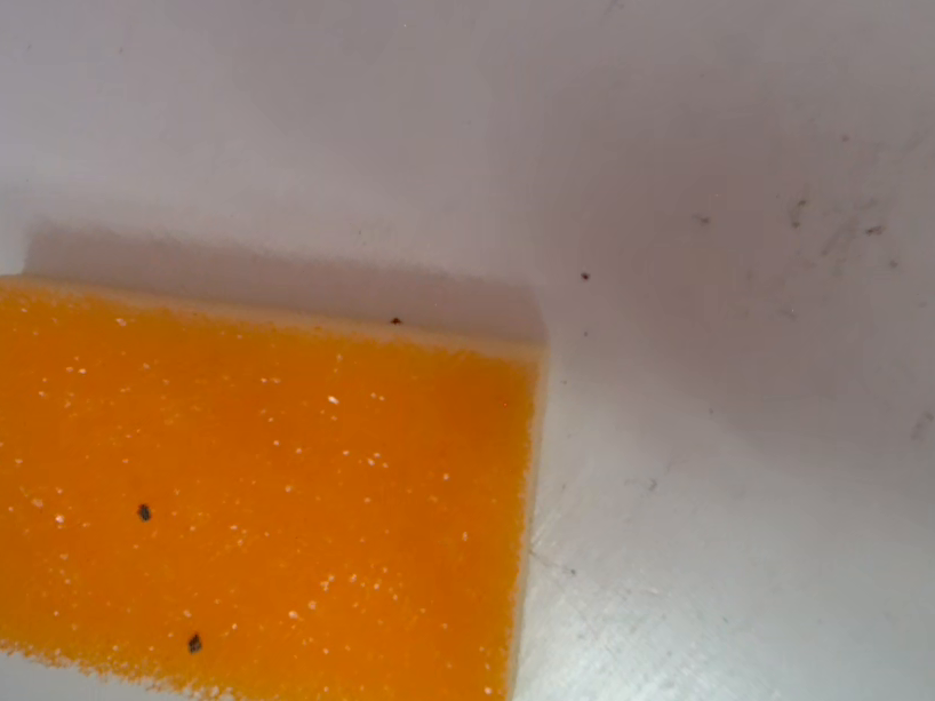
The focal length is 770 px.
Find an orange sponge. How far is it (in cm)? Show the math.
Location: (246, 487)
Endpoints: (199, 696), (250, 310)
Span in the image = sqrt((250 - 199)^2 + (696 - 310)^2) = 389 px
Actual span: about 7.1 cm
Depth = focal length * actual span / span in the image = 770 * 7.1 / 389 = 14.1 cm
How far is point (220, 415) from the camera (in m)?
0.138
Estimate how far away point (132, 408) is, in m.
0.141
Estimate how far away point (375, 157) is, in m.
0.142
